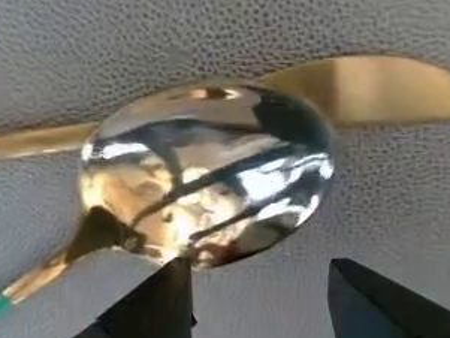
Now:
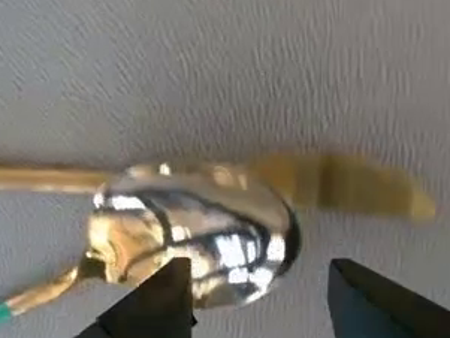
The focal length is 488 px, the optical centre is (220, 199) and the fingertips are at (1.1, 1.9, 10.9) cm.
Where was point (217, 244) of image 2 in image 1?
[242, 177]
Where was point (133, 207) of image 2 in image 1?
[131, 153]
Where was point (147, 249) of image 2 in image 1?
[152, 202]
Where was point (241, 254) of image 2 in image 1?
[275, 180]
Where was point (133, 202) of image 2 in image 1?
[132, 147]
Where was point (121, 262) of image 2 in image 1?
[124, 222]
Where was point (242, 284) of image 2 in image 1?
[279, 217]
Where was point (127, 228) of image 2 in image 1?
[126, 180]
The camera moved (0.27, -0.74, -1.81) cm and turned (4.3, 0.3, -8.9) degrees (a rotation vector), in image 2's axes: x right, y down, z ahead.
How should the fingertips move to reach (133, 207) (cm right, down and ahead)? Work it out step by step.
In image 1: (131, 153)
Lens distortion: small
Corrected for the turn = (131, 153) rotated by (-4.3, -0.3, 8.9) degrees = (134, 176)
Parallax in y = 176 - 207 = -31 px
Pixels from centre = 176 - 199 = -23 px
Depth = (focal length · move down - pixels from centre · move ahead) / parallax = (488 · (-0.74) - (-23) · (-1.81)) / (-31) = (-361.12 - 41.63) / (-31) = -402.75 / (-31) = 13.0 cm
Right of the camera = (x - centre x) · depth / focal length = (133 - 220) · 13.0 / 488 = -2.3 cm
Down from the camera = (y - centre y) · depth / focal length = (207 - 199) · 13.0 / 488 = 0.2 cm
From the fingertips = (right, down, depth) - fingertips = (-2.3, 0.2, 13.0) - (1.1, 1.9, 10.9) = (-3.4, -1.7, 2.1) cm
Is that point where the fingertips would close? no
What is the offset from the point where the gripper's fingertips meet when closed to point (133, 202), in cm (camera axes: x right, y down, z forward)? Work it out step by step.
In image 1: (132, 147)
Lens distortion: small
Corrected for the turn = (132, 147) rotated by (-4.3, -0.3, 8.9) degrees = (136, 171)
Parallax in y = 171 - 202 = -31 px
Pixels from centre = 171 - 199 = -28 px
Depth = (focal length · move down - pixels from centre · move ahead) / parallax = (488 · (-0.74) - (-28) · (-1.81)) / (-31) = (-361.12 - 50.68) / (-31) = -411.8 / (-31) = 13.3 cm
Right of the camera = (x - centre x) · depth / focal length = (133 - 220) · 13.3 / 488 = -2.4 cm
Down from the camera = (y - centre y) · depth / focal length = (202 - 199) · 13.3 / 488 = 0.1 cm
From the fingertips = (right, down, depth) - fingertips = (-2.4, 0.1, 13.3) - (1.1, 1.9, 10.9) = (-3.5, -1.8, 2.4) cm
Is that point where the fingertips would close? no
